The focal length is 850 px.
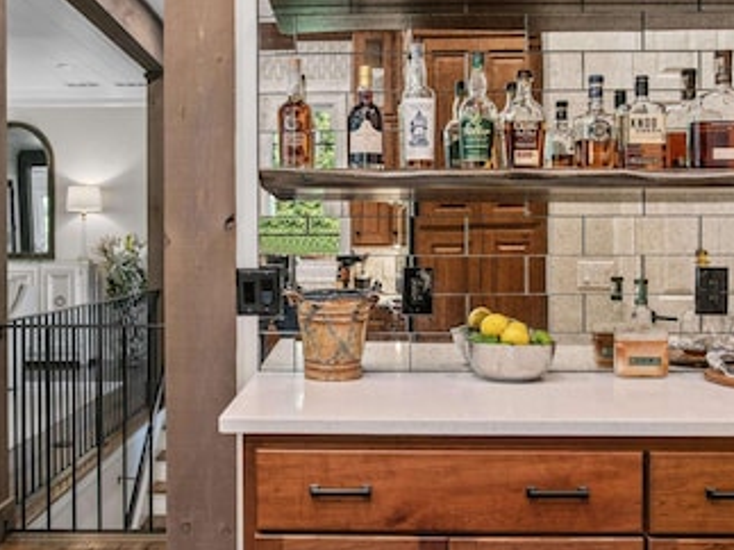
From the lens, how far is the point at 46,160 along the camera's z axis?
876 cm

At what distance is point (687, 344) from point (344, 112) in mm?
1082

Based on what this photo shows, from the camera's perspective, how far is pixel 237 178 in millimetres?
2208

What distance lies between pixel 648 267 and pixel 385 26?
0.94 metres

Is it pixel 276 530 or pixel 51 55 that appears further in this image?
pixel 51 55

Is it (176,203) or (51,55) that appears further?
(51,55)

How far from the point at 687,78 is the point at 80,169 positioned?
7.70m

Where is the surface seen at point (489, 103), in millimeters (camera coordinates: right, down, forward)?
(301, -424, 2104)

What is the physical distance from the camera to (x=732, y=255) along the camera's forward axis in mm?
2271

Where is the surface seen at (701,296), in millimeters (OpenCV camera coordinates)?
(877, 56, 2268)

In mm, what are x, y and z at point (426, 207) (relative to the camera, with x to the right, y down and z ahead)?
(155, -178, 2257)

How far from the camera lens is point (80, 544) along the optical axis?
3.54 meters

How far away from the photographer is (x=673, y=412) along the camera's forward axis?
5.53 ft

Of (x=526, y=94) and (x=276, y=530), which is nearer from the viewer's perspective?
(x=276, y=530)

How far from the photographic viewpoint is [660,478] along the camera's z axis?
1.63 meters

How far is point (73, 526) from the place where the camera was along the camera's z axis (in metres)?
3.93

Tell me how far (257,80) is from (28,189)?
7283mm

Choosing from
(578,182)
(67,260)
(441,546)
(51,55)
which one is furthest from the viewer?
(67,260)

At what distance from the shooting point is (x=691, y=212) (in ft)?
7.44

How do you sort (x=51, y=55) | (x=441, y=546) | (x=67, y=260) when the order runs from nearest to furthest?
(x=441, y=546)
(x=51, y=55)
(x=67, y=260)

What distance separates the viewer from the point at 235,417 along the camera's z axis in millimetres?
1626

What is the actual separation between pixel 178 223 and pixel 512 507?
1.10m

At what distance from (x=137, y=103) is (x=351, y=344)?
24.5 ft
